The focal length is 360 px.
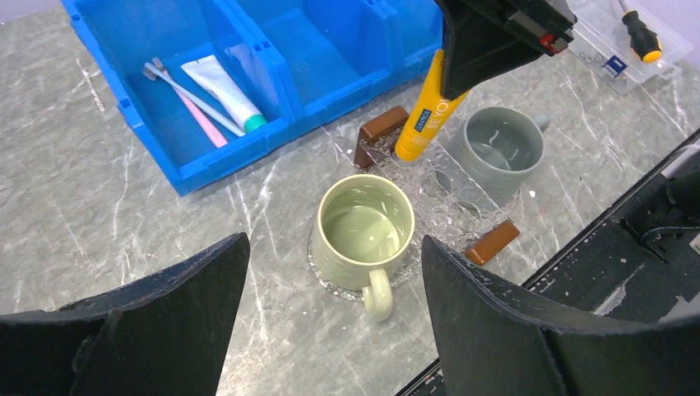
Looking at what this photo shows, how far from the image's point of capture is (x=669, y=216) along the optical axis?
450 mm

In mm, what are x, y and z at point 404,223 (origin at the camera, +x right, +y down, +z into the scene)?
(56, 24, 355)

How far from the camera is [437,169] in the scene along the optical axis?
1.307 feet

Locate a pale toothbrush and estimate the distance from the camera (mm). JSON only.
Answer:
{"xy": [186, 92], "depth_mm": 465}

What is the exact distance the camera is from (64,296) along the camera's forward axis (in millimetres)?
363

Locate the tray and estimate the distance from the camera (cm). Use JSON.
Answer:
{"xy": [442, 216], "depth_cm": 42.3}

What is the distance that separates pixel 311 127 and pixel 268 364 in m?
0.271

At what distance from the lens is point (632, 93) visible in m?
0.556

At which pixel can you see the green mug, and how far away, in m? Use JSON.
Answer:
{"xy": [365, 224], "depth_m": 0.411}

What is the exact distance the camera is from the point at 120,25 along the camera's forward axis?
436mm

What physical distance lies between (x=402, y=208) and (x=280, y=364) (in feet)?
0.648

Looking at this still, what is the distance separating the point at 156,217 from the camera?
40.6 centimetres

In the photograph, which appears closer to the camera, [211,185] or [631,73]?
[211,185]

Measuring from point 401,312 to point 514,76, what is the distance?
1.333 feet

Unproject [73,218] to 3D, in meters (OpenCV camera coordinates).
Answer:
(-0.311, 0.020, 0.398)

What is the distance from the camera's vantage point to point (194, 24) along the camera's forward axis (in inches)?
19.27

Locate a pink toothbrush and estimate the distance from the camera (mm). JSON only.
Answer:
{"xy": [201, 122], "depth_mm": 453}

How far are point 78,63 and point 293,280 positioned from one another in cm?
43.2

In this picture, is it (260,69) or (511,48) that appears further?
(260,69)

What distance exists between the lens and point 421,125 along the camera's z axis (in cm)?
32.5

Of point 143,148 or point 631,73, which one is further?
point 631,73

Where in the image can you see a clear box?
(627, 49)

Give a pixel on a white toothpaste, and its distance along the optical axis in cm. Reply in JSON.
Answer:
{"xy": [223, 91], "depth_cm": 45.1}
